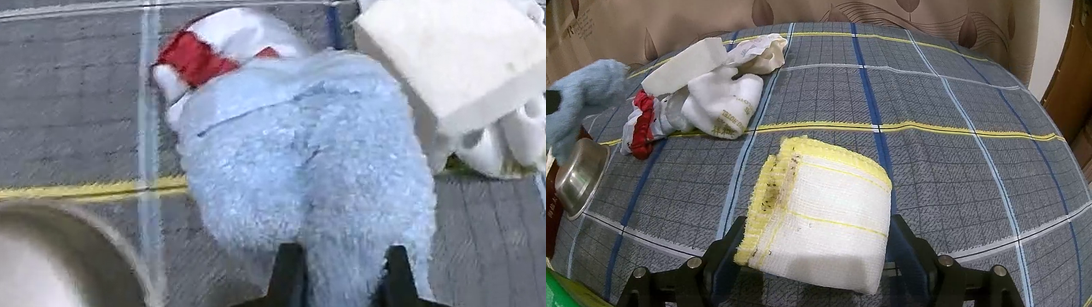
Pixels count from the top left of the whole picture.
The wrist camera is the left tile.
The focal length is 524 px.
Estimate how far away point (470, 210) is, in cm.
25.9
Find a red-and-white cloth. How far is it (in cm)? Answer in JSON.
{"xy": [213, 55], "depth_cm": 23.8}
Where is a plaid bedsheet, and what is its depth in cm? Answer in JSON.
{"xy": [9, 8], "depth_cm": 25.4}
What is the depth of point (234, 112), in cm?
14.8
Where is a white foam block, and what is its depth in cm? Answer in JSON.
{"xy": [461, 59], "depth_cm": 20.6}
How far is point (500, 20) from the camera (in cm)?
22.2
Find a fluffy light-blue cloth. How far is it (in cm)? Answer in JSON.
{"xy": [316, 162], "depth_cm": 14.0}
